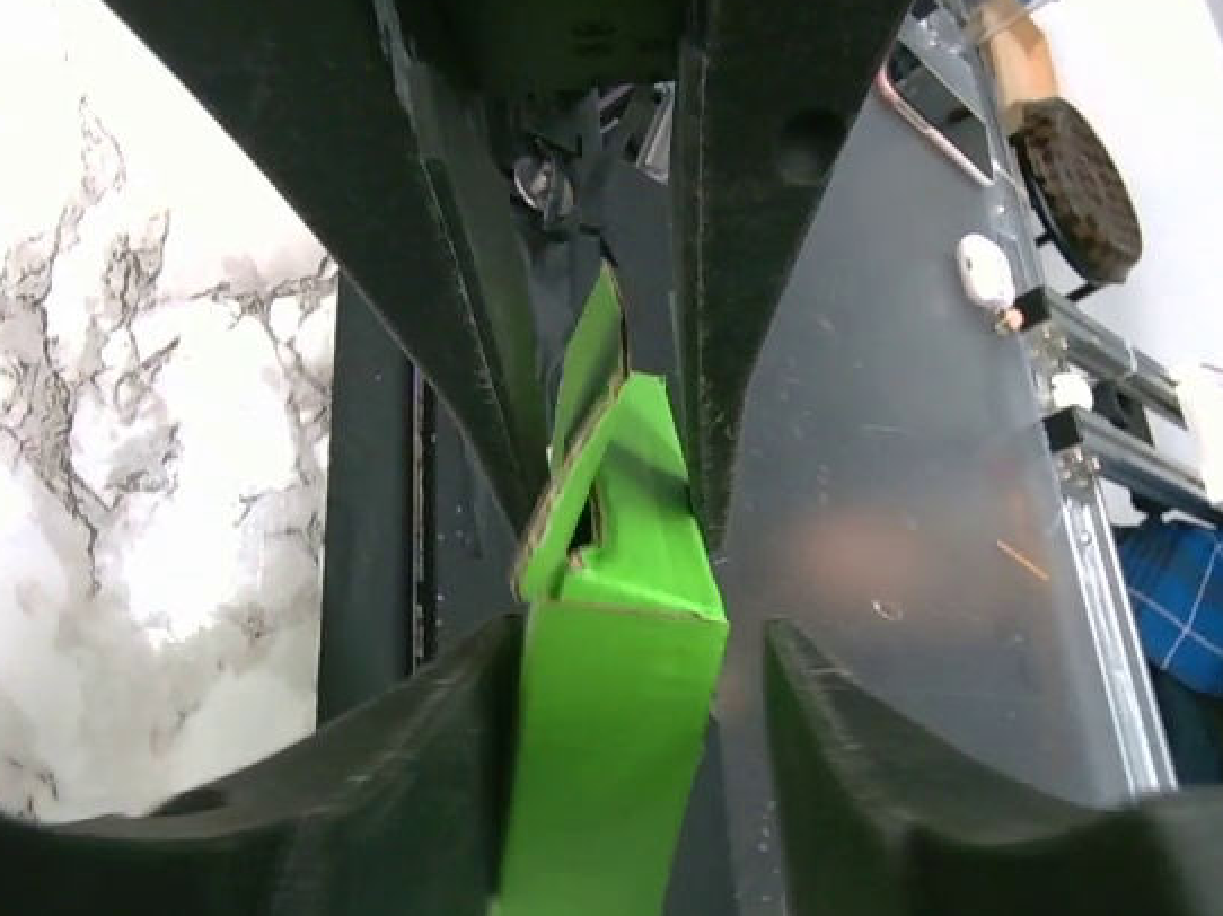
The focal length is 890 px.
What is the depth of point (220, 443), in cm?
26.7
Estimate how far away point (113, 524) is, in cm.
24.1
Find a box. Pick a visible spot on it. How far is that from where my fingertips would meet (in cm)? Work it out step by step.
Where the fingertips would meet: at (640, 634), depth: about 14.9 cm
Box: at (608, 808), depth: about 12.2 cm
Ahead = object depth - fingertip depth = 12.2 - 14.9 = -2.7 cm
Right of the fingertips: about -0.3 cm
Down from the fingertips: about 2.1 cm
Distance = sqrt(ahead^2 + right^2 + down^2) = sqrt((-2.7)^2 + (-0.3)^2 + 2.1^2) = 3.4 cm
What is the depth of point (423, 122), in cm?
9.0
